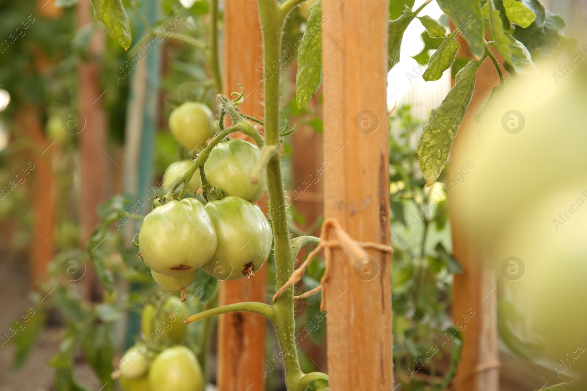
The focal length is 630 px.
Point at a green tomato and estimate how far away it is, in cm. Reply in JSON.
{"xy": [238, 238], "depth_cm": 44.4}
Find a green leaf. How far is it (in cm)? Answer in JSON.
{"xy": [445, 124], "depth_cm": 48.2}
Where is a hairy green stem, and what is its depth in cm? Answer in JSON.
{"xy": [234, 308], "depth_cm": 45.4}
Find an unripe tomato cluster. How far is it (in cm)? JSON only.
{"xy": [211, 223], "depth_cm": 44.0}
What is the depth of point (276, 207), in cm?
45.7
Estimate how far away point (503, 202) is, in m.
0.271
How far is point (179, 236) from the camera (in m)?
0.418
